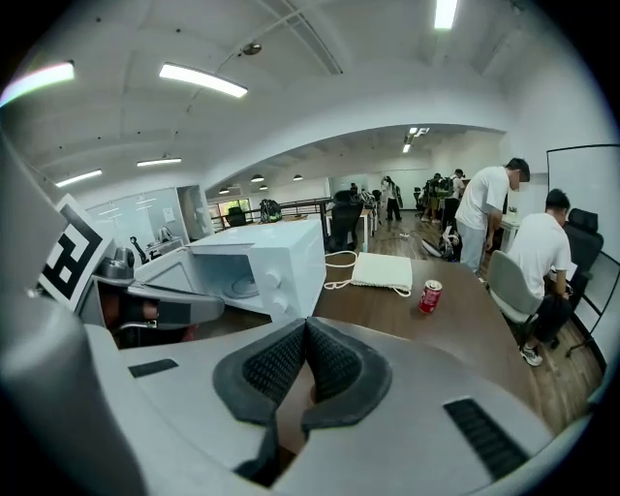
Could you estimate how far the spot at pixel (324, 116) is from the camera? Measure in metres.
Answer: 2.08
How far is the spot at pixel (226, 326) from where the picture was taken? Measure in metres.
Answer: 0.39
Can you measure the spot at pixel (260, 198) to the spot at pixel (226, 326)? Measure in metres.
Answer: 5.28
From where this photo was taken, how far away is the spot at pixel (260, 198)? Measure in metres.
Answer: 5.04
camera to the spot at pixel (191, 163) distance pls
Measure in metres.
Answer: 3.81
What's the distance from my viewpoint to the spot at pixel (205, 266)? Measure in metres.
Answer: 0.51
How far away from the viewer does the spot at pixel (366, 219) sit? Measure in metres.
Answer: 2.28
